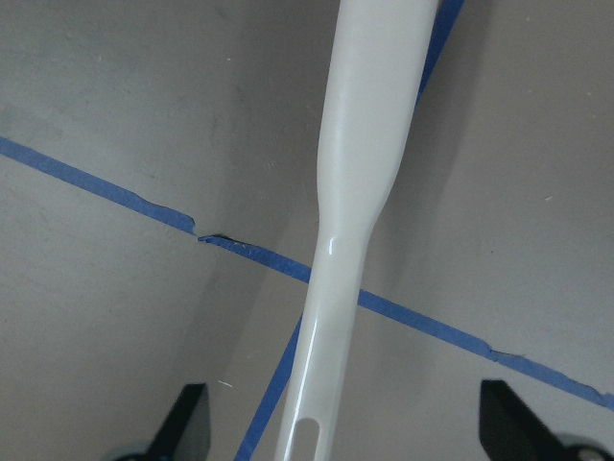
Q: Find the offset of the brush handle at (x=382, y=37) from the fingertip point, expressed in the gripper frame. (Unit: mm)
A: The hand-frame displacement from the fingertips to the brush handle at (x=382, y=37) is 18 mm right, 135 mm up and 32 mm forward.
